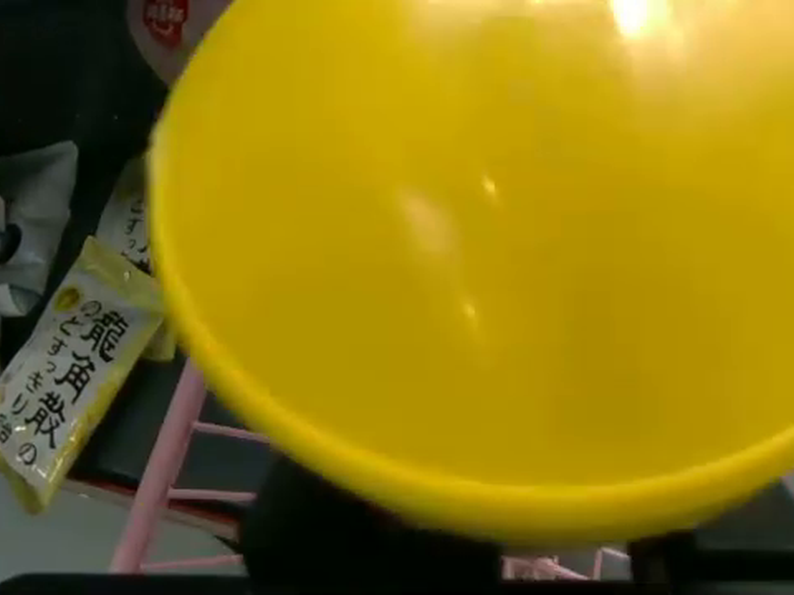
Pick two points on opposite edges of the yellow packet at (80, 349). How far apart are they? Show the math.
Real size ≈ 18.7 cm
Endpoints: (3, 471), (133, 267)
Size in pixels = √((133 - 3)² + (471 - 267)²) = 242 px
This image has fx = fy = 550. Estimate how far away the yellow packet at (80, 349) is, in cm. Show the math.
Distance = focal length · real size / size in pixels = 550 · 18.7 / 242 = 42.5 cm
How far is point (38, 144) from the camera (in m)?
0.539
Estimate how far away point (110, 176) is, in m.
0.530
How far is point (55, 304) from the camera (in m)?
0.462
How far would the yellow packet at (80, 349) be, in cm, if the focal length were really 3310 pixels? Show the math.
Distance = focal length · real size / size in pixels = 3310 · 18.7 / 242 = 255.8 cm
